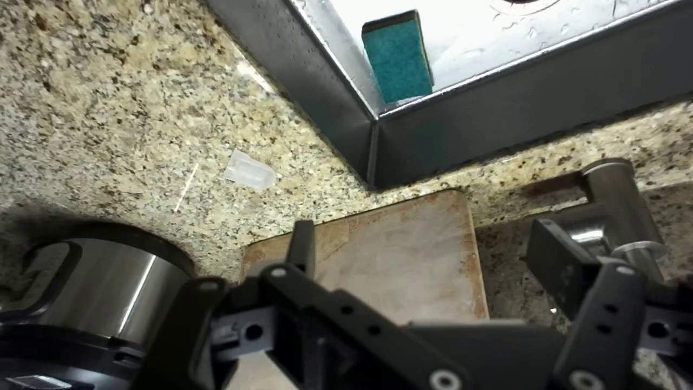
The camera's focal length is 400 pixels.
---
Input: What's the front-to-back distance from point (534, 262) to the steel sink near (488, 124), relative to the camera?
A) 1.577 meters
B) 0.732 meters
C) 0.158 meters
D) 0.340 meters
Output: D
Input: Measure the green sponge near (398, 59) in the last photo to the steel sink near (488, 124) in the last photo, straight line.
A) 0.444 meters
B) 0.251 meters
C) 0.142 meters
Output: C
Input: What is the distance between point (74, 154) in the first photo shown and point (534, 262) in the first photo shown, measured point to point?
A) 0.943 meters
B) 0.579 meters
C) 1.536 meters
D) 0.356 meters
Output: B
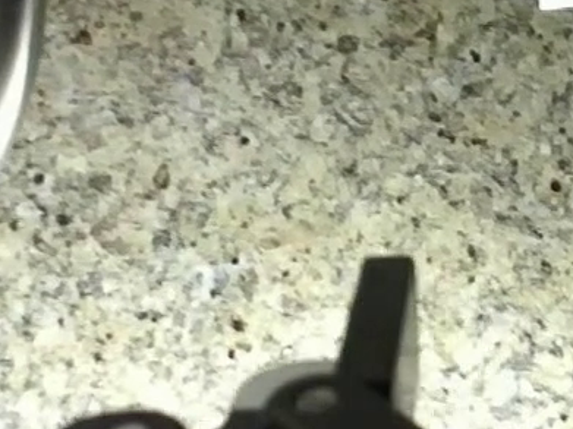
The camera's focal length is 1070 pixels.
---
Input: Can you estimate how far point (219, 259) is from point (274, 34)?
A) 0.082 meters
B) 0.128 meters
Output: B
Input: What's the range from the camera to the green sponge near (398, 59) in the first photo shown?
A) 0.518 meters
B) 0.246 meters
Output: A
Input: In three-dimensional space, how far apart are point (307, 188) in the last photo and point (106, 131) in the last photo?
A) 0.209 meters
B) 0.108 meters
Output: B
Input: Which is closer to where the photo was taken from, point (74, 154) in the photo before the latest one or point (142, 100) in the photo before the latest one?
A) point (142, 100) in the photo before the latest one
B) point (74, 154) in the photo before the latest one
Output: A
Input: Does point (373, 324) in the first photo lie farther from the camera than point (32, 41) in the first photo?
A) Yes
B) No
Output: B
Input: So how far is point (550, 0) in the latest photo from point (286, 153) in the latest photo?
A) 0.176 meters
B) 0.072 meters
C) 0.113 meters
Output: A
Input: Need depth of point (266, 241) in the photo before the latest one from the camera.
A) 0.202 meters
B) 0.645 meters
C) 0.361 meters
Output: B
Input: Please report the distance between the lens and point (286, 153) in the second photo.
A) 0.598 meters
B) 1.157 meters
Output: A
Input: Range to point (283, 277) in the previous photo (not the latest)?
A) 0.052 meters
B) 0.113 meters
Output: B
